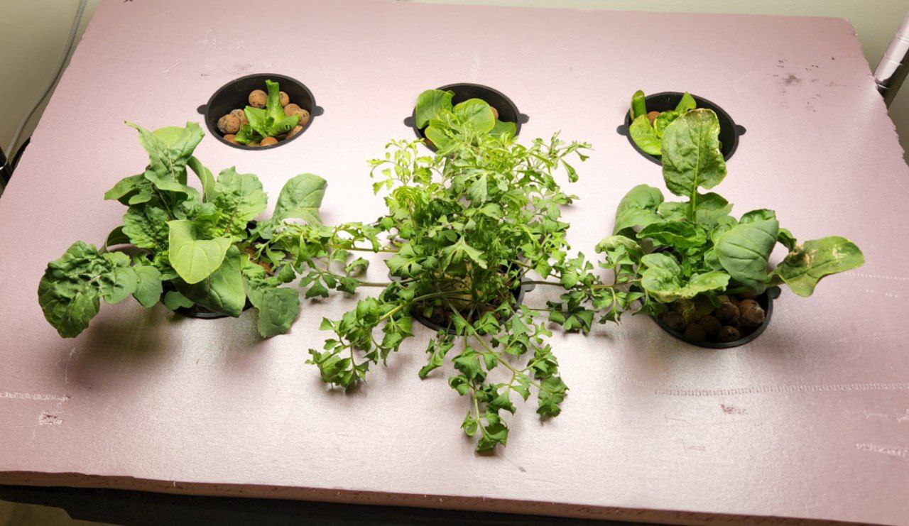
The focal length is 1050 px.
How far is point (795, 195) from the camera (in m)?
0.797
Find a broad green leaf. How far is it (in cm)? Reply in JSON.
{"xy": [72, 289], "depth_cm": 66.7}
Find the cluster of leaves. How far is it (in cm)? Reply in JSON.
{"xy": [476, 266], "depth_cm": 67.3}
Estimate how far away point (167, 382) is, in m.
0.708
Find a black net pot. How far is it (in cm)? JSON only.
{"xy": [701, 103], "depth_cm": 85.3}
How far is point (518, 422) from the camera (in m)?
0.692
